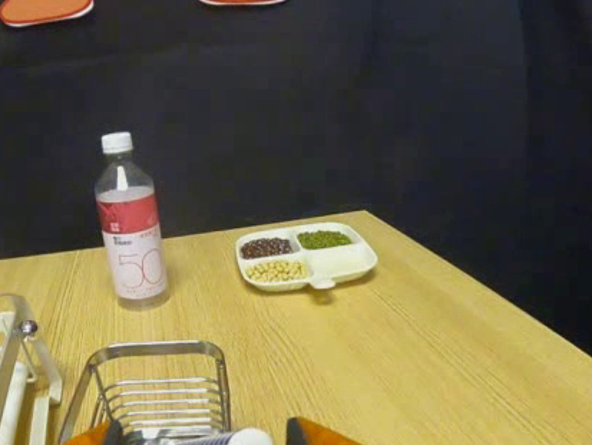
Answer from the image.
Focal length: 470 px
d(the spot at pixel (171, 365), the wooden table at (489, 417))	9.4 in
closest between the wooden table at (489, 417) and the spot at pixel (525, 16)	the wooden table at (489, 417)
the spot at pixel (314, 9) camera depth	25.6 in
